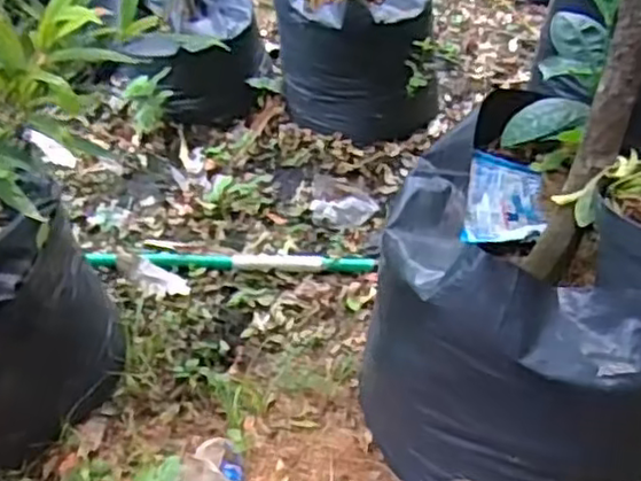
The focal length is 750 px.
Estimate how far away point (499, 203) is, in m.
0.740
